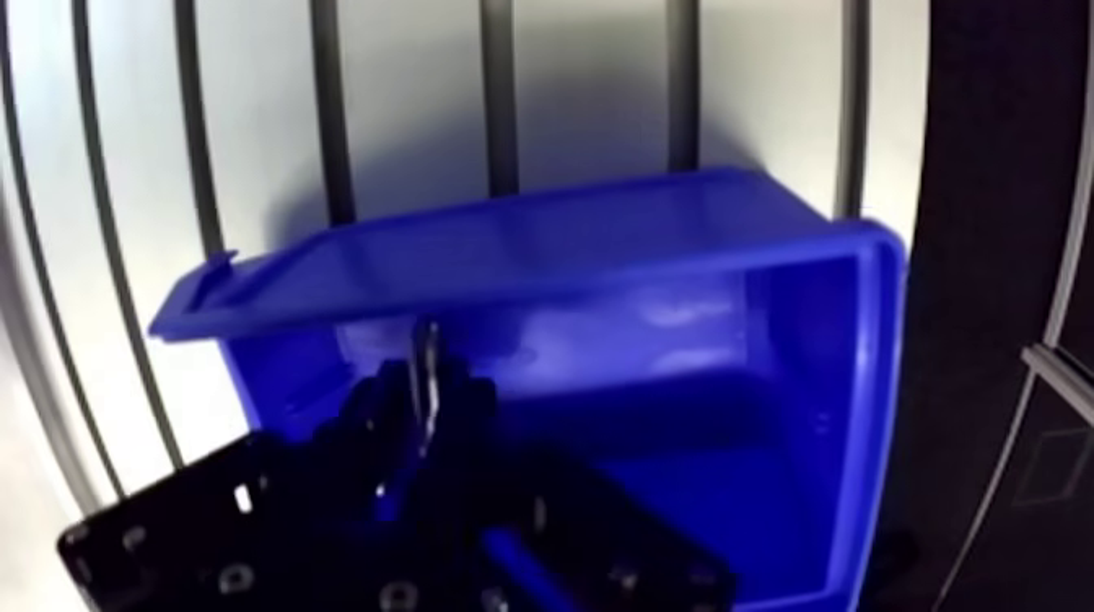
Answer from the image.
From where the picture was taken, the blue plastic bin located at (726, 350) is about 186 millimeters away.
